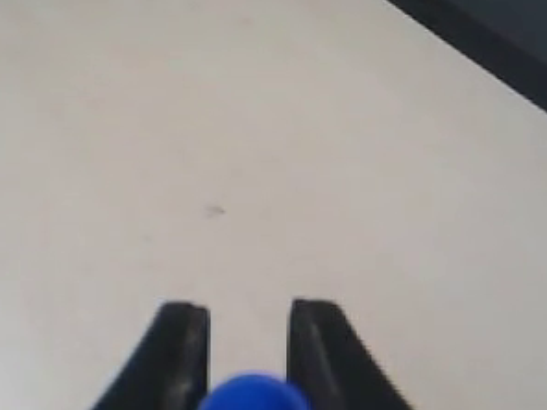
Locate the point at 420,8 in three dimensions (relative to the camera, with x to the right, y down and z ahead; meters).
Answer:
(0.152, -0.204, 0.934)

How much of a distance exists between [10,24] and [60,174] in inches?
5.17

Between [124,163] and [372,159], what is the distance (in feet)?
0.39

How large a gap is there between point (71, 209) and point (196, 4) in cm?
18.8

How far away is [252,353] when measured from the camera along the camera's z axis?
0.35 meters

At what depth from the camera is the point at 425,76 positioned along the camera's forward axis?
0.50m

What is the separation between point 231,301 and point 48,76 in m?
0.17

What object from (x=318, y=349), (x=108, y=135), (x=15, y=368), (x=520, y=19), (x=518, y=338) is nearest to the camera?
(x=318, y=349)

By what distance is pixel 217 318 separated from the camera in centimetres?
36.2

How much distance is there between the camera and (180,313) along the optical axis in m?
0.11

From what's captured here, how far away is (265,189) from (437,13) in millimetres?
569

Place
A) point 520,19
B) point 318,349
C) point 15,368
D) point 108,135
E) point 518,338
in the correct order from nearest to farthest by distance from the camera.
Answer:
point 318,349, point 15,368, point 518,338, point 108,135, point 520,19

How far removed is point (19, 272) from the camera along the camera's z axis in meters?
0.37

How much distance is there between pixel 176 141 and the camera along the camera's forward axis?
17.25 inches

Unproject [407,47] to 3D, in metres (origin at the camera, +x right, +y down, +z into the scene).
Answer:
(0.077, -0.091, 0.522)

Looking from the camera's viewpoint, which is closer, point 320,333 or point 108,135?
point 320,333

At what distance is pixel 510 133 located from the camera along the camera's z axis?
0.47 meters

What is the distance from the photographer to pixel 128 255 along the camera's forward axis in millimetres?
381

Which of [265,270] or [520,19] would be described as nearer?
[265,270]

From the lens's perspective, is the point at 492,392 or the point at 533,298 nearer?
the point at 492,392

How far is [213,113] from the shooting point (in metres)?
0.46

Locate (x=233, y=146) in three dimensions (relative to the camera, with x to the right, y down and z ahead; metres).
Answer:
(-0.019, -0.028, 0.440)

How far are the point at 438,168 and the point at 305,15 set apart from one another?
146 mm
